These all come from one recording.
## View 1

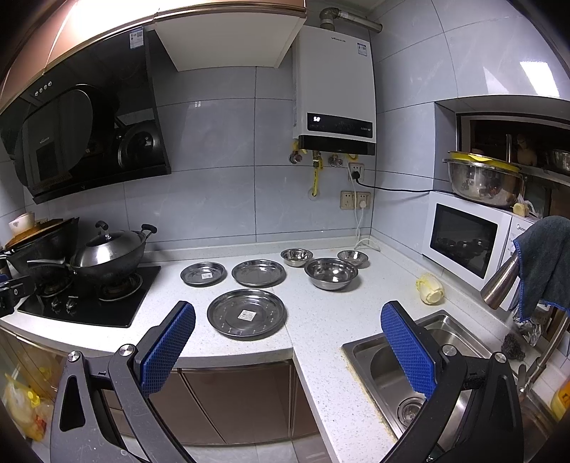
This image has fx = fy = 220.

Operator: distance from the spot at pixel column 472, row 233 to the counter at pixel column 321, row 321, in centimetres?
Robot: Approximately 50.6 cm
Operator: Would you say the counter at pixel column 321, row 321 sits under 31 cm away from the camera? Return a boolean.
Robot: False
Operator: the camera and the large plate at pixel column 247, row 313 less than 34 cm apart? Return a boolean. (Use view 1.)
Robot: False
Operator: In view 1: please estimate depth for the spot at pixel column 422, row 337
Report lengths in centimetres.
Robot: Approximately 7.5 cm
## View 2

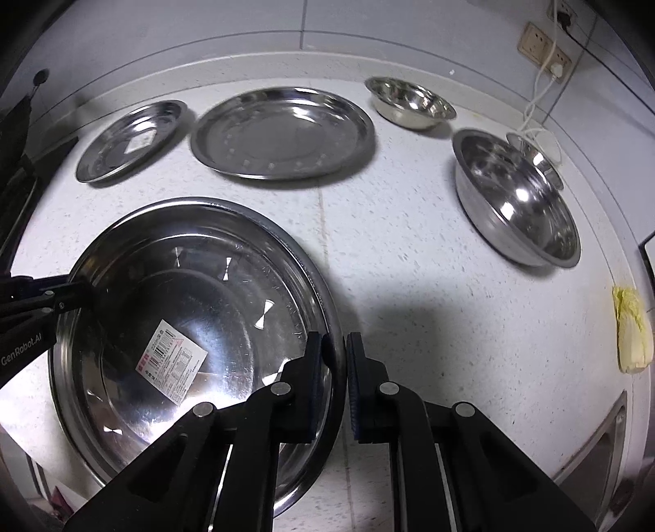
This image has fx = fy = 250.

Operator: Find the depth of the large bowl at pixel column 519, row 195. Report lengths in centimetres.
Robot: Approximately 22.5 cm
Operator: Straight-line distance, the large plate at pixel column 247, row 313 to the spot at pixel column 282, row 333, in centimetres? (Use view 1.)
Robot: Approximately 12.0 cm
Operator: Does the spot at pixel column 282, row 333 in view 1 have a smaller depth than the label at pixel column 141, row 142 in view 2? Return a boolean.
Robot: False
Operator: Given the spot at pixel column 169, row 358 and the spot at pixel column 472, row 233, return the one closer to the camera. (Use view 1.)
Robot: The spot at pixel column 169, row 358
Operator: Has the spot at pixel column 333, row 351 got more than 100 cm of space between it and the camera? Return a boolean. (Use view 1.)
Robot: False
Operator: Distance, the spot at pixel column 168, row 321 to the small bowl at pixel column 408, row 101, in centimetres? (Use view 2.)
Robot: Approximately 39.0 cm
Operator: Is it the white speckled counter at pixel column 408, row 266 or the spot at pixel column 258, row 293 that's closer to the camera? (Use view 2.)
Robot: The spot at pixel column 258, row 293
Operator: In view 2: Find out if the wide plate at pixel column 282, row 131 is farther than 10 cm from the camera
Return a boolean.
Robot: True
